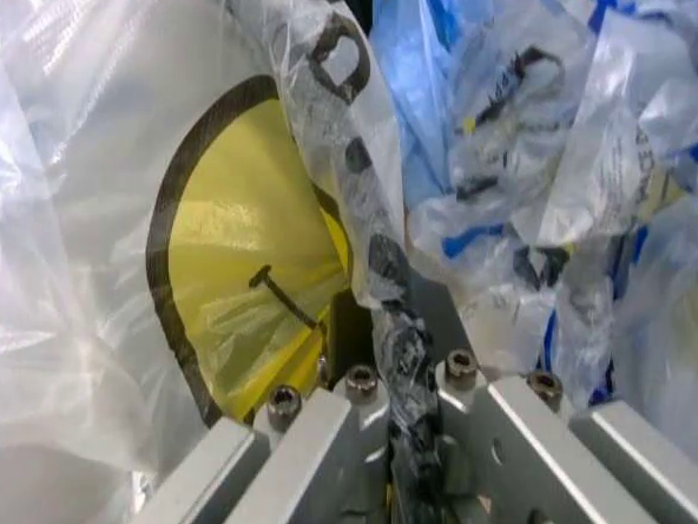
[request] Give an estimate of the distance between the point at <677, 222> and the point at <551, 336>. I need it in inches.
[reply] 5.7
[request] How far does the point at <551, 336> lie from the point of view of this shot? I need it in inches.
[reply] 17.7
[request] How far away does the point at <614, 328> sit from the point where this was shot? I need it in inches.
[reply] 16.4
